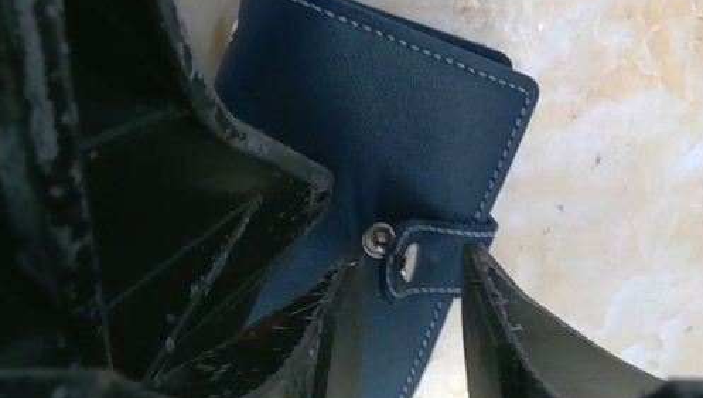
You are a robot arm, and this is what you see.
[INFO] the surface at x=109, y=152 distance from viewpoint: 2.6 inches.
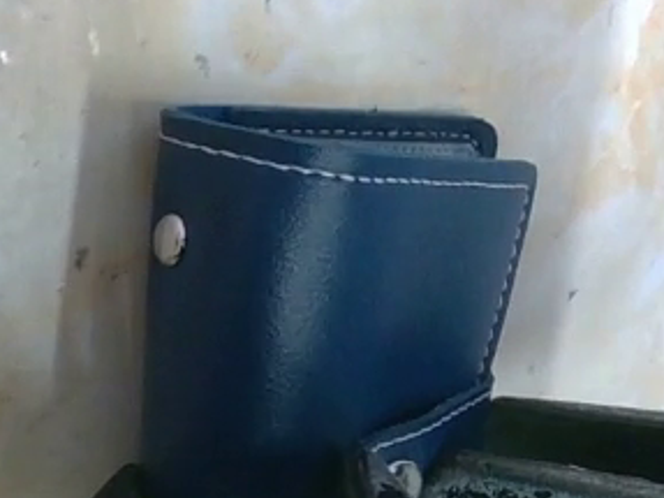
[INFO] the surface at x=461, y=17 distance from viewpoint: 6.9 inches.
